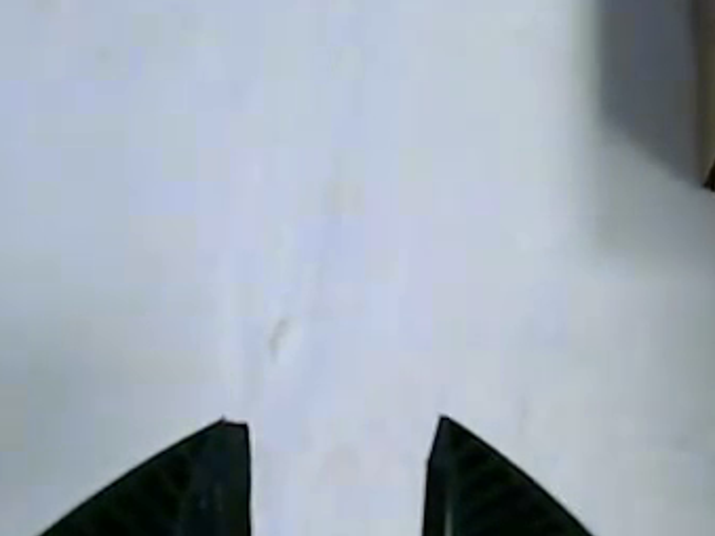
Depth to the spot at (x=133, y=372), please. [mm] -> 264mm.
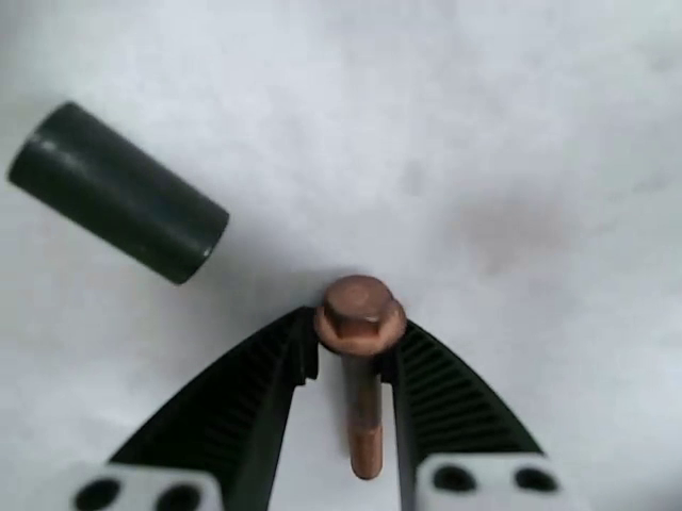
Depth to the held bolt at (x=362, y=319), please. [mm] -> 108mm.
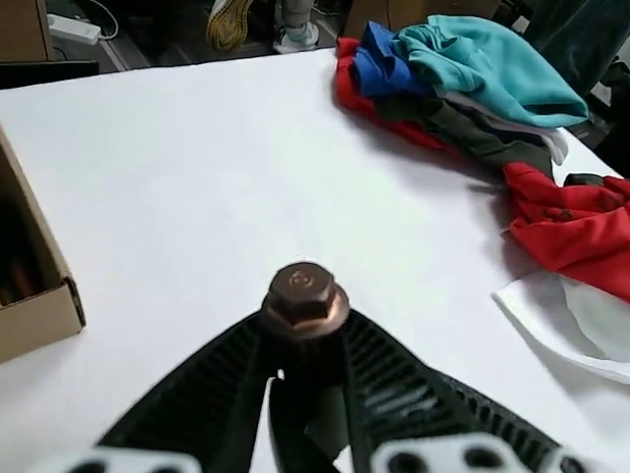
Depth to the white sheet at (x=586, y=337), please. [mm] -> 331mm.
